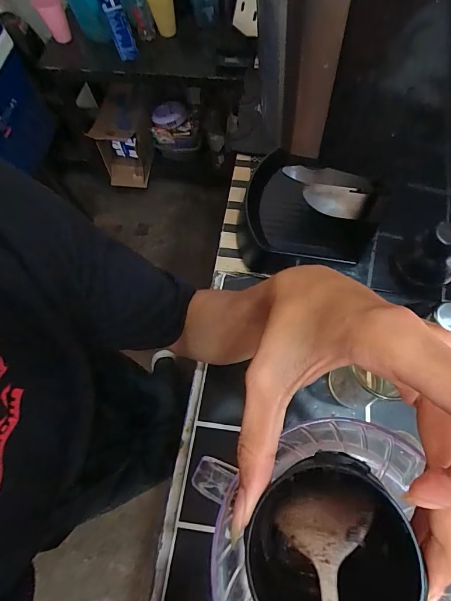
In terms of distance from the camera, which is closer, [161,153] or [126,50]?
[126,50]

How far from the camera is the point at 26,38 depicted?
42.89 inches

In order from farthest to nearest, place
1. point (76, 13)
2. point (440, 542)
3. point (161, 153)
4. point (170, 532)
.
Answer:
point (161, 153) → point (76, 13) → point (170, 532) → point (440, 542)

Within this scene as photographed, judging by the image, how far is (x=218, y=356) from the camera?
330 millimetres

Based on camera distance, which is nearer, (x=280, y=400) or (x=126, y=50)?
(x=280, y=400)

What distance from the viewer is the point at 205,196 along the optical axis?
1563 millimetres

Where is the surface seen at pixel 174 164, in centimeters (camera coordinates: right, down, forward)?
(-20.7, -57.9, 147.5)

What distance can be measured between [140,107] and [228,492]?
1441mm

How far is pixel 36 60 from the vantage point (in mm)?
1120

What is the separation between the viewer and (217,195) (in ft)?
5.058

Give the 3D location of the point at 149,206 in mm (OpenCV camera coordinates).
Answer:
(-342, -436, 1635)

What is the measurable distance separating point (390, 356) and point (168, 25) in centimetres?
136.5

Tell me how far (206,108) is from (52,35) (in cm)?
53.1

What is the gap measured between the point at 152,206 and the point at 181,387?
35.86 inches

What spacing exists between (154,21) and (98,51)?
0.211 metres

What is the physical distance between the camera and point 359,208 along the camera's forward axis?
1.247 ft

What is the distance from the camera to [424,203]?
51.4 cm

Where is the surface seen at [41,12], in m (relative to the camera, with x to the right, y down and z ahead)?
(-0.547, -0.869, 1.071)

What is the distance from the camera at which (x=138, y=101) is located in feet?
4.249

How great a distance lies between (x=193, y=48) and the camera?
1147 millimetres

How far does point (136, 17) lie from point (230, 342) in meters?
1.237

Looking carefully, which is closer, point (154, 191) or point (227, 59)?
point (227, 59)

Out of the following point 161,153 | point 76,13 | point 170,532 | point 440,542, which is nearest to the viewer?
point 440,542
